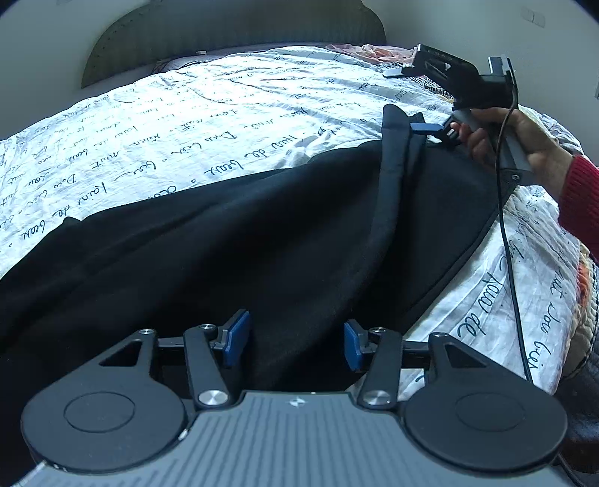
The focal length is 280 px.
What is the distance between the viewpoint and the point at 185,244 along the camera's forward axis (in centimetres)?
17.1

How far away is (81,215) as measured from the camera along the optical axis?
214mm

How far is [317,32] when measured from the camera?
4.514 feet

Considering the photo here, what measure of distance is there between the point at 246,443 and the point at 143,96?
0.632m

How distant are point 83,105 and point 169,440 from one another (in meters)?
0.687

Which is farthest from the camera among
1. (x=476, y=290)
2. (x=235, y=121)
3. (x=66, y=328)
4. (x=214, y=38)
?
(x=214, y=38)

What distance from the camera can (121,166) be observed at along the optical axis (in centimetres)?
26.9

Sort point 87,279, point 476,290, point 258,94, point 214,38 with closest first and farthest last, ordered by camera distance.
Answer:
point 87,279, point 476,290, point 258,94, point 214,38

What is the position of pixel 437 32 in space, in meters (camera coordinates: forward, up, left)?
(1.439, 1.686, -1.091)

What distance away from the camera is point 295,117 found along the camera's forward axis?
0.361 metres

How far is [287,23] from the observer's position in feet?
4.033

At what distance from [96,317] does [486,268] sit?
0.949ft

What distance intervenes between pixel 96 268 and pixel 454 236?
27.9 cm

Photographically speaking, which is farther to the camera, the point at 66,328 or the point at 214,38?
the point at 214,38

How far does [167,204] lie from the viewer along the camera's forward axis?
209 mm

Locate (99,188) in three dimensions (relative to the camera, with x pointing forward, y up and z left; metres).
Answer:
(0.241, 0.067, 0.212)

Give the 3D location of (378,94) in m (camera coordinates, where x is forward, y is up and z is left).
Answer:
(0.478, 0.313, -0.165)

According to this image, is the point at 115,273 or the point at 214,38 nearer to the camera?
the point at 115,273

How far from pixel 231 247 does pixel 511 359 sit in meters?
0.207

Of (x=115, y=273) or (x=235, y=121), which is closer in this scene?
(x=115, y=273)

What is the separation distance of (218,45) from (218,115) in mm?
1184

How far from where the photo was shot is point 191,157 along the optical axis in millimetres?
280

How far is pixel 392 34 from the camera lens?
174.9cm
